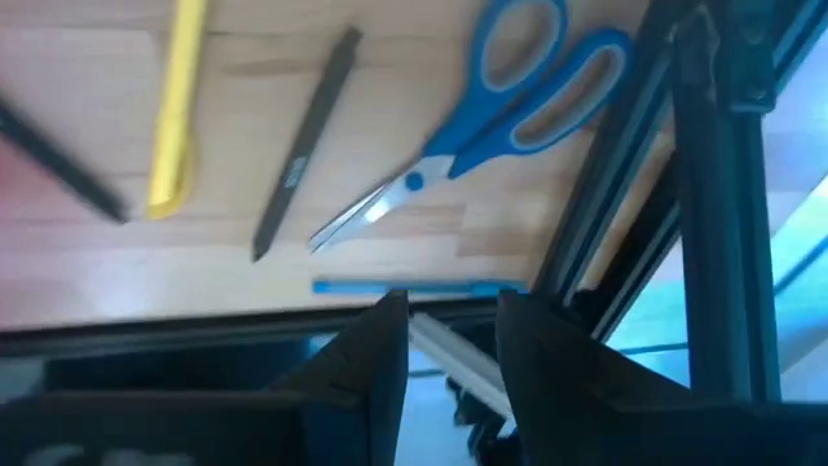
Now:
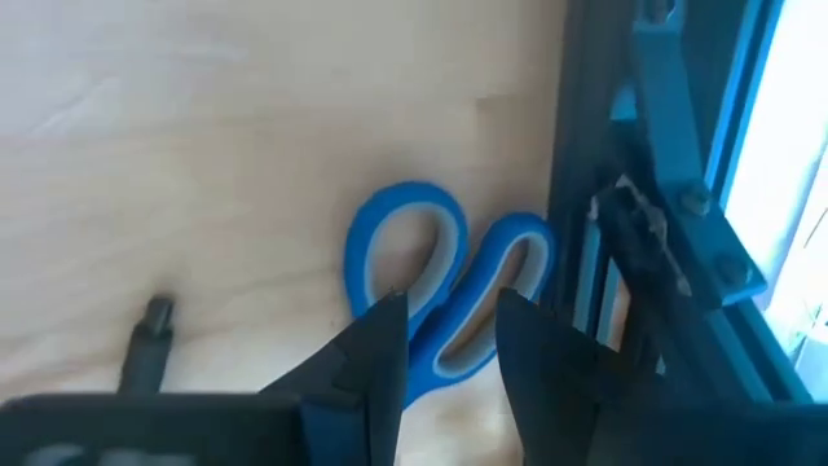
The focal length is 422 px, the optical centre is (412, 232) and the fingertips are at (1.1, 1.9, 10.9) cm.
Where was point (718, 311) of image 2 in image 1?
[726, 115]
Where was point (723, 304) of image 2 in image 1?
[732, 111]
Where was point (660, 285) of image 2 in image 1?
[697, 91]
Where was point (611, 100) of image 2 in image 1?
out of view
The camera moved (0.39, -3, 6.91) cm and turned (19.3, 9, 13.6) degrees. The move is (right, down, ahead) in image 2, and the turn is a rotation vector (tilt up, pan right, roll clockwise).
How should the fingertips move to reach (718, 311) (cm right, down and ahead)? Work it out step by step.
Same point in image 1: (726, 115)
Lens distortion: small
With the camera's turn undone = (726, 115) rotated by (-19.3, -9, -13.6) degrees = (605, 210)
Parallax in x = 605 − 718 = -113 px
Pixels from centre = 605 − 412 = 193 px
Depth = (focal length × move right − pixels from centre × move ahead) ÷ parallax = (422 × 0.39 − 193 × 6.91) ÷ (-113) = (164.58 − 1333.63) ÷ (-113) = -1169.05 ÷ (-113) = 10.3 cm
Right of the camera = (x − centre x) × depth ÷ focal length = (718 − 412) × 10.3 ÷ 422 = 7.5 cm
Down from the camera = (y − centre y) × depth ÷ focal length = (311 − 232) × 10.3 ÷ 422 = 1.9 cm
Offset = (right, down, depth) − fingertips = (7.5, 1.9, 10.3) − (1.1, 1.9, 10.9) = (6.4, 0.0, -0.6) cm
Between the fingers? no
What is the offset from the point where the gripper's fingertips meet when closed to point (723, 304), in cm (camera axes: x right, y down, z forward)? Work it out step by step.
Same point in image 1: (732, 111)
Lens distortion: small
With the camera's turn undone = (732, 111) rotated by (-19.3, -9, -13.6) degrees = (608, 206)
Parallax in x = 608 − 723 = -115 px
Pixels from centre = 608 − 412 = 196 px
Depth = (focal length × move right − pixels from centre × move ahead) ÷ parallax = (422 × 0.39 − 196 × 6.91) ÷ (-115) = (164.58 − 1354.36) ÷ (-115) = -1189.78 ÷ (-115) = 10.3 cm
Right of the camera = (x − centre x) × depth ÷ focal length = (723 − 412) × 10.3 ÷ 422 = 7.6 cm
Down from the camera = (y − centre y) × depth ÷ focal length = (304 − 232) × 10.3 ÷ 422 = 1.8 cm
Offset = (right, down, depth) − fingertips = (7.6, 1.8, 10.3) − (1.1, 1.9, 10.9) = (6.5, -0.1, -0.6) cm
Between the fingers? no
